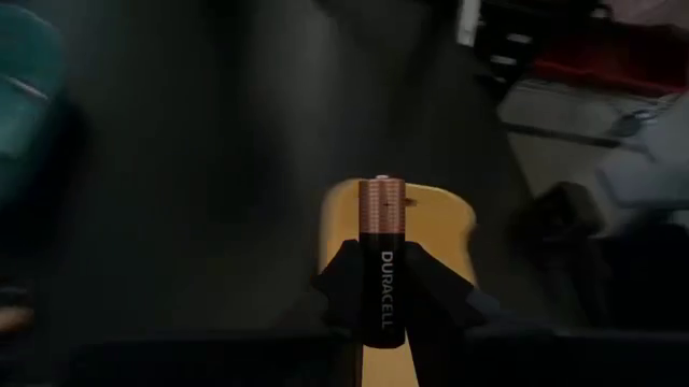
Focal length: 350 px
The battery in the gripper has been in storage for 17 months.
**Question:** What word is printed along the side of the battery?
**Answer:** DURACELL

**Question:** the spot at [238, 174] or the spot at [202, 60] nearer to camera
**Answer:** spot at [238, 174]

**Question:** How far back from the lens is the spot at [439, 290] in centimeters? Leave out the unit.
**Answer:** 7.2

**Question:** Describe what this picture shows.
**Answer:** A dark gripper holds a black and copper Duracell battery upright in front of a yellow-orange object on a dark surface, with blurry items around the edges.

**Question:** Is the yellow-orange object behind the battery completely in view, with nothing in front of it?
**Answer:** No, the battery and the dark gripper cover part of it.

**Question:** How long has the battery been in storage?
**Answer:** 17 months

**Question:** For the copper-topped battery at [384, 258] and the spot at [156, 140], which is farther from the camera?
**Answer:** spot at [156, 140]

